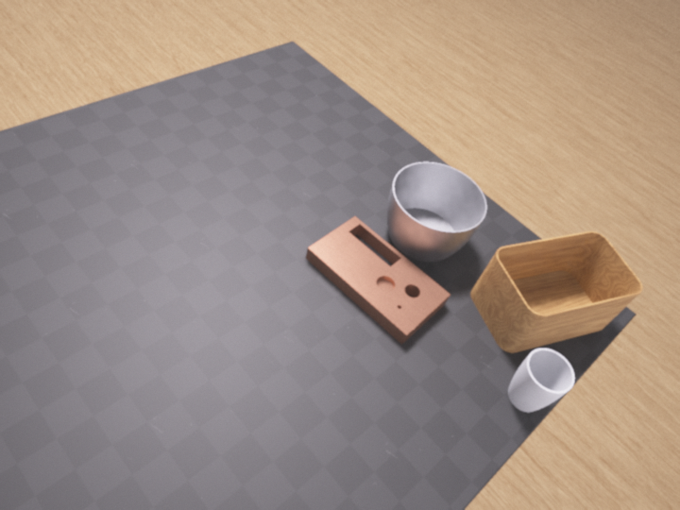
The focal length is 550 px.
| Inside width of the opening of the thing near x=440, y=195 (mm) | 117 |
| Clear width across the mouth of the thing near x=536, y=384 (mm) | 46 |
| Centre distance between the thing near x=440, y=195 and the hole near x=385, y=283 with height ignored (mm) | 120 |
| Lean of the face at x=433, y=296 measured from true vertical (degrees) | 90 |
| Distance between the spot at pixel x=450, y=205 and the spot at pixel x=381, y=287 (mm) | 175 |
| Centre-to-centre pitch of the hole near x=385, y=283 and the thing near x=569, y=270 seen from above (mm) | 203 |
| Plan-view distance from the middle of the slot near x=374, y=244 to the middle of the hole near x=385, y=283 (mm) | 59 |
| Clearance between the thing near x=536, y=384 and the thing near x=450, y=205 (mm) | 157 |
